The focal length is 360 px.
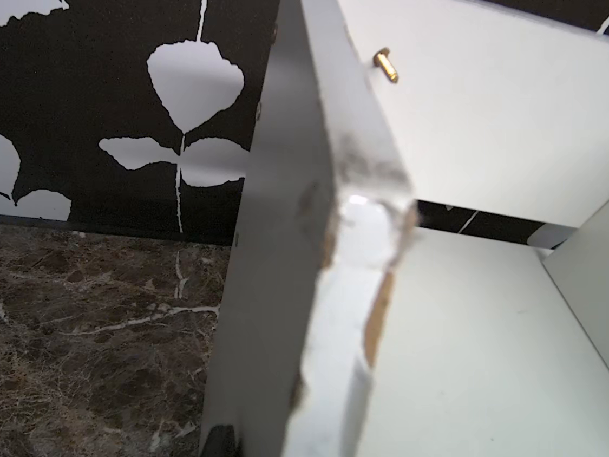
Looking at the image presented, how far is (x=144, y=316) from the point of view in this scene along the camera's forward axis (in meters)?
0.403

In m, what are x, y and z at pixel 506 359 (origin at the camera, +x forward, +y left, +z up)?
(0.184, -0.095, -0.059)

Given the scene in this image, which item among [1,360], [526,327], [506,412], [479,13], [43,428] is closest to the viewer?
[479,13]

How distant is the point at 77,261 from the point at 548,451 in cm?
46.5

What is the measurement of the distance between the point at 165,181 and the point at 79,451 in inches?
11.39

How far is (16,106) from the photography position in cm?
36.2

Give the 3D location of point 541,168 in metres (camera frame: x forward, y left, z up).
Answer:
(0.192, -0.114, 0.028)

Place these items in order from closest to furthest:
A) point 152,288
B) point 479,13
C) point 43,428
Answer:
point 479,13 → point 43,428 → point 152,288

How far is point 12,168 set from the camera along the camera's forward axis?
16.14 inches

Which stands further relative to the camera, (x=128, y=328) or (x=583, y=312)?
(x=128, y=328)

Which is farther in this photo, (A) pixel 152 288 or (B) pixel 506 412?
(A) pixel 152 288

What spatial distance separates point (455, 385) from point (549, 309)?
88 mm

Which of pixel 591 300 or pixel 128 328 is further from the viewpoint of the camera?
pixel 128 328

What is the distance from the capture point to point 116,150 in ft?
1.366

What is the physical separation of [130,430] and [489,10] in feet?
1.278

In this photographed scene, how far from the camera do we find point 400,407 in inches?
5.95

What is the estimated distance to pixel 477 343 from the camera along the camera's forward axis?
0.610 feet

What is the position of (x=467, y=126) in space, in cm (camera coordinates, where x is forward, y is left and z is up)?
(17.4, -7.2, 4.3)

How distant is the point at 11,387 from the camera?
31.7cm

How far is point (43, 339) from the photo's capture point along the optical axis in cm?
35.3

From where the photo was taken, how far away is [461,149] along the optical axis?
0.593 feet

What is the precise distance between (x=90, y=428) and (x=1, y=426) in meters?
0.074

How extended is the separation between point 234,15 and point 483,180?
0.270 metres
